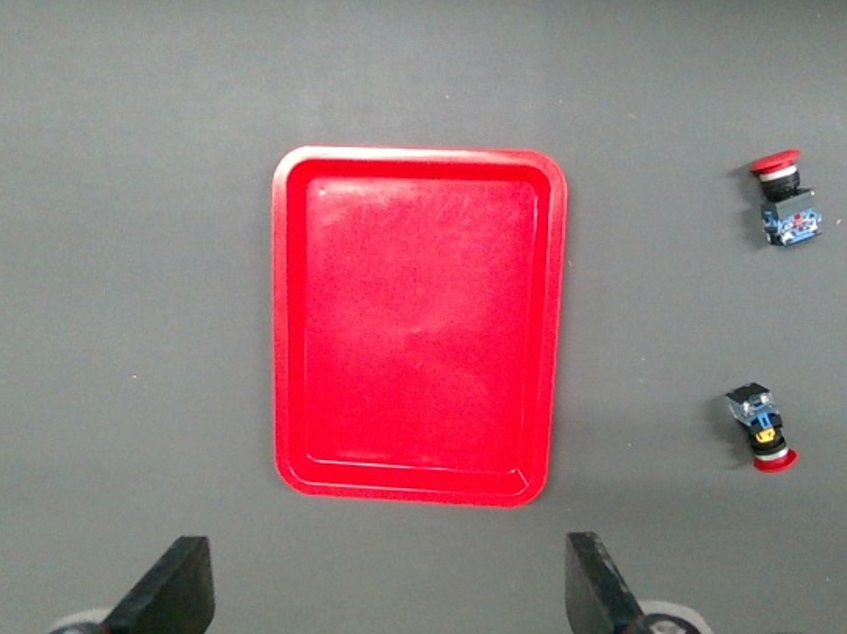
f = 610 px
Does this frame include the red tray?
yep
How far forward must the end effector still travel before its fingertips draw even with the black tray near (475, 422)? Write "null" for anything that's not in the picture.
null
